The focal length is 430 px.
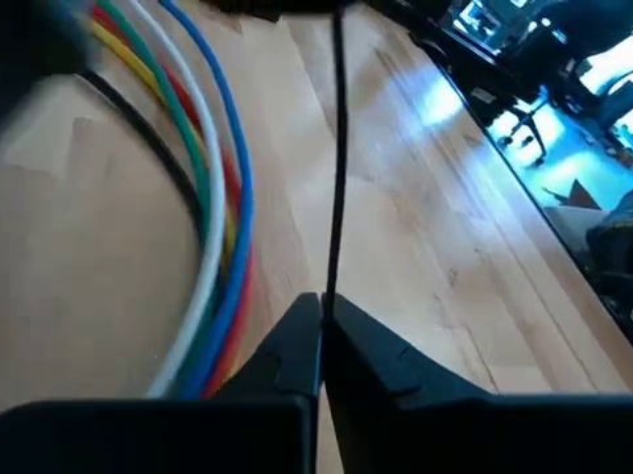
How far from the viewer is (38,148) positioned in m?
0.13

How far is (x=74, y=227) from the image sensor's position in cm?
11.7

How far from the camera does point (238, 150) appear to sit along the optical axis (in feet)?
0.59

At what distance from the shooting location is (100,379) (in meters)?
0.10

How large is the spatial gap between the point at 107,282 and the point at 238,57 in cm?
16.7

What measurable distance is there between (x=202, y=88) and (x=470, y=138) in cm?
27.5

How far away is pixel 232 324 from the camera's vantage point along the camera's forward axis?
12.9cm

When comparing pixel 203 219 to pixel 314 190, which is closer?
pixel 203 219

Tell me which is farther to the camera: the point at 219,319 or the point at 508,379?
the point at 508,379

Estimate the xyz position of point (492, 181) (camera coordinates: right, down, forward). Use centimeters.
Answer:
(14.2, -4.5, 35.8)

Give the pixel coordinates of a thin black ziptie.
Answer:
(340, 157)

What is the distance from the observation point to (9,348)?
0.297ft

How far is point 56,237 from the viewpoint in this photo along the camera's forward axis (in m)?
0.11

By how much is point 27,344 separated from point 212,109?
132 mm

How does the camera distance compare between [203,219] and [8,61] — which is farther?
[203,219]

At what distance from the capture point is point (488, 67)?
0.63 meters

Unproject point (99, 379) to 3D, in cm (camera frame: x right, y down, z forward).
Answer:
(-5.2, 3.4, 9.8)

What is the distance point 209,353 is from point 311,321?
46 mm
